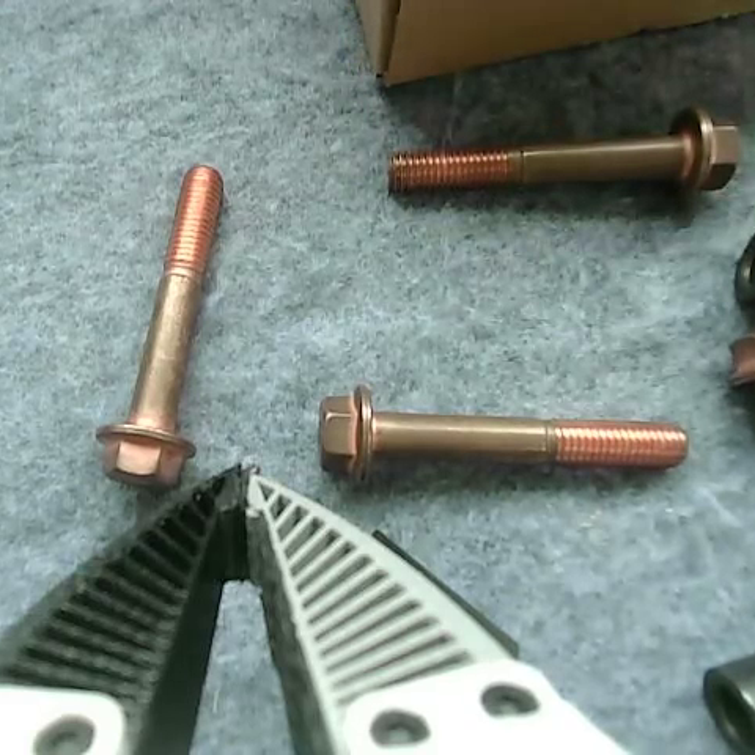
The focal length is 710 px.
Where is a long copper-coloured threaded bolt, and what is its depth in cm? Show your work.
Position in the image: (359, 433)
Edges: (319, 434), (638, 422)
Apparent size = √((638 − 319)² + (434 − 422)²) = 319 px
Real size ≈ 6.7 cm
Depth = focal length × real size / apparent size = 710 × 6.7 / 319 = 14.9 cm
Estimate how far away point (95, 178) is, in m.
0.17
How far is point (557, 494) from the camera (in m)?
0.15
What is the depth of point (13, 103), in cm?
18.0
